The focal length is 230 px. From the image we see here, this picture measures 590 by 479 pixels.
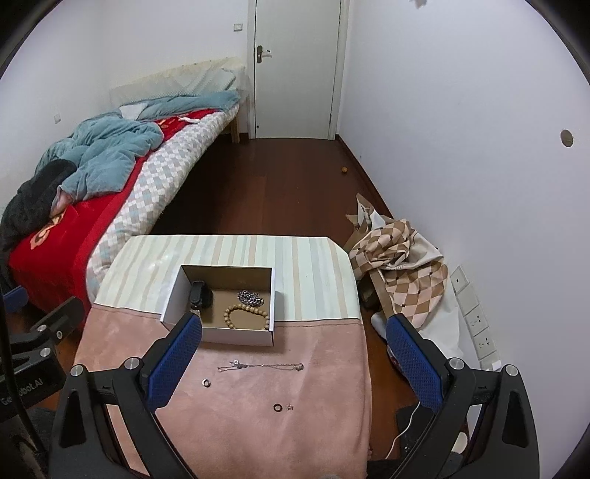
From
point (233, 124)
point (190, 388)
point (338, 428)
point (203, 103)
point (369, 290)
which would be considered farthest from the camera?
point (233, 124)

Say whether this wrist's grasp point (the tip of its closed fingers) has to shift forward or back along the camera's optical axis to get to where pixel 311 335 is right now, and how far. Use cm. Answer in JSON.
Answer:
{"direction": "forward", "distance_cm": 24.3}

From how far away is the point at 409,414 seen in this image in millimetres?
558

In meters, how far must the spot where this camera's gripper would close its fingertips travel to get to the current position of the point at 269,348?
0.260

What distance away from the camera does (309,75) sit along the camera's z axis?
1701mm

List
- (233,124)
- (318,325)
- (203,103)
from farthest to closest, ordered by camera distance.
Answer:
1. (233,124)
2. (203,103)
3. (318,325)

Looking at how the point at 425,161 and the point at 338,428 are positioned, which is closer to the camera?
the point at 338,428

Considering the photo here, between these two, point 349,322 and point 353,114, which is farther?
point 353,114

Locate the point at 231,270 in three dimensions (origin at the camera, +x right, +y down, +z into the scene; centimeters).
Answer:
(-10.8, 3.5, 38.7)

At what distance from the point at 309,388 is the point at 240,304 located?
0.626ft

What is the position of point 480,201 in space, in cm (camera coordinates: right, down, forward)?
(61.3, -15.9, 54.4)

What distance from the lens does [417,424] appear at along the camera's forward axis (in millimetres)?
518

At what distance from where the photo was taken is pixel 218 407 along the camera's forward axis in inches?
10.79

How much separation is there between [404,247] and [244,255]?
57.5 centimetres

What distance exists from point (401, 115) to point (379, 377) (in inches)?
48.62

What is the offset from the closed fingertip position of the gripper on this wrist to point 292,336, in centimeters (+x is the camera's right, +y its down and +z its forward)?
(-0.3, 11.0, 24.1)

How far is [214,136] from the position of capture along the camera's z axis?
1.194 meters

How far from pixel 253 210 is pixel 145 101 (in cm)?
176.4

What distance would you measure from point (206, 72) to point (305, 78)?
3.074 feet

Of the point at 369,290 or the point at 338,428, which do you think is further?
the point at 369,290

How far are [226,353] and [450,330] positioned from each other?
712 mm

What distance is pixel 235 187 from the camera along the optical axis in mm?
1489

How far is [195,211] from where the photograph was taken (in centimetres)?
129.0

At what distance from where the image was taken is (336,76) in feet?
5.574

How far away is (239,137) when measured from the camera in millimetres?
2080

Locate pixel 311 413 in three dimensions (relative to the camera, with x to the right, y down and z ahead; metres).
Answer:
(0.028, 0.246, 0.278)

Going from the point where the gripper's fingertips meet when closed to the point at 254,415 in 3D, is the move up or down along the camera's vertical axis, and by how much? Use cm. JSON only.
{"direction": "down", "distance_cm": 21.2}
